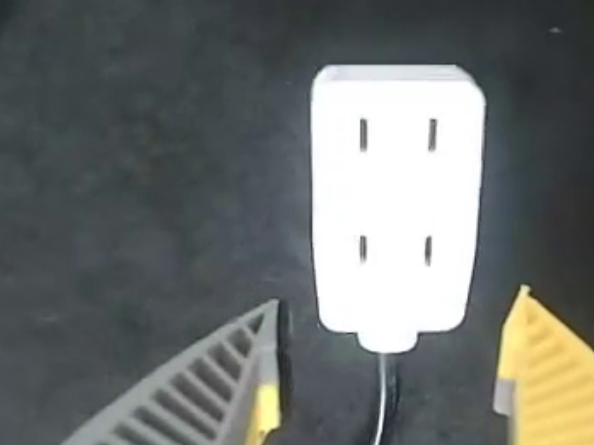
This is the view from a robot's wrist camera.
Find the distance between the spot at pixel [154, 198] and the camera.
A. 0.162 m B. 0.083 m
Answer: A
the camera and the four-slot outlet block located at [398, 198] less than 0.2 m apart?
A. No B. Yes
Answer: B
